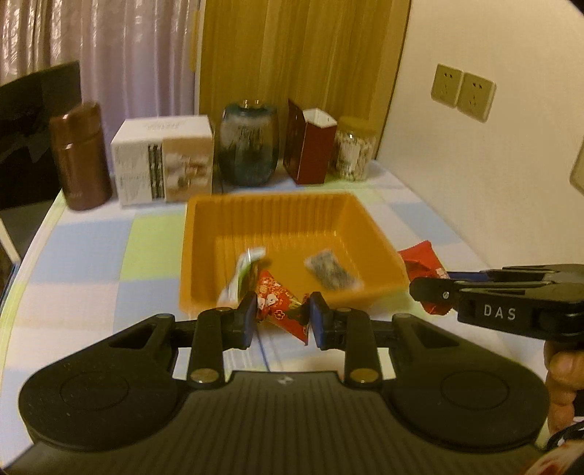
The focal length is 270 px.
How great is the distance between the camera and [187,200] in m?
0.481

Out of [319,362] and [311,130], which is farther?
[311,130]

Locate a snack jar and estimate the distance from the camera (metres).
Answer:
(354, 150), 0.579 metres

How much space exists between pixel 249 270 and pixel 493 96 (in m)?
0.547

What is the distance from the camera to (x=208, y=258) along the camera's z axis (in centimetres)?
37.3

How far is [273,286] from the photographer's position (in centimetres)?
14.9

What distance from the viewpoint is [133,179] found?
41.8 centimetres

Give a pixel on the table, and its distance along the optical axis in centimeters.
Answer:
(91, 256), 34.3 centimeters

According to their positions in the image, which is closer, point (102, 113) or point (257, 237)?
point (257, 237)

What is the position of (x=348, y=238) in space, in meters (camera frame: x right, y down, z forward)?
(0.101, 0.010, 0.435)

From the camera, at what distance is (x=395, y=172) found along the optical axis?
696 mm

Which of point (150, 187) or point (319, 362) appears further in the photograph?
point (150, 187)

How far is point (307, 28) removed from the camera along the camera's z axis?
0.476 meters

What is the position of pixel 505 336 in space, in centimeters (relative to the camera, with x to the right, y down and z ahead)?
(35.2, 16.6, 30.5)

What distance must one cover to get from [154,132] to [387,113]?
1.969 feet

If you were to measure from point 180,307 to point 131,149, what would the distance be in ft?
0.978

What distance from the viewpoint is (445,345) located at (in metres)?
0.072

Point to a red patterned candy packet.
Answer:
(279,303)

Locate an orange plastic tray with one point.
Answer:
[204, 234]

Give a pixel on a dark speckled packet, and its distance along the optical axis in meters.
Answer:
(330, 272), 0.362 meters

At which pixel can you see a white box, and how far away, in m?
(162,161), 0.421 m

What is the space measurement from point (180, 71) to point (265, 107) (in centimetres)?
92.7

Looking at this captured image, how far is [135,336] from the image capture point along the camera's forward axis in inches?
3.03
